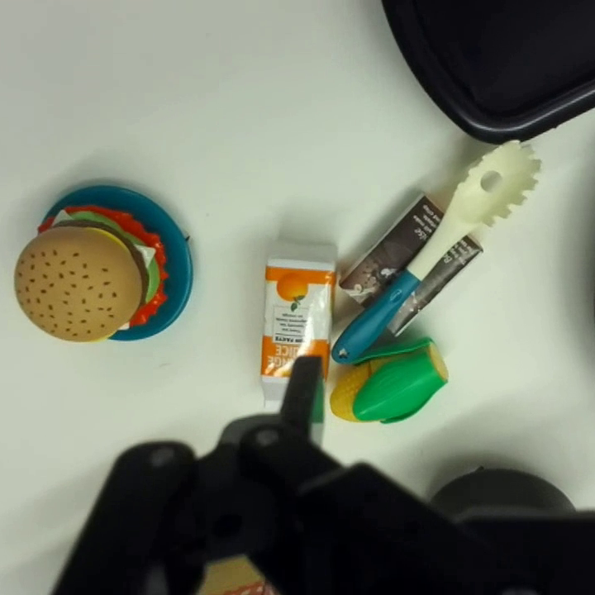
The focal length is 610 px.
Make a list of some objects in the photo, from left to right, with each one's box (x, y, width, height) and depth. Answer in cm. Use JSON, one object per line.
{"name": "toy hamburger", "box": [14, 186, 178, 156], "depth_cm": 31.9}
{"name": "teal plate", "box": [43, 185, 150, 156], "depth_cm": 37.2}
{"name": "orange juice carton", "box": [261, 242, 75, 169], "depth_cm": 33.3}
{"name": "black round object", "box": [431, 468, 143, 52], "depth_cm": 38.1}

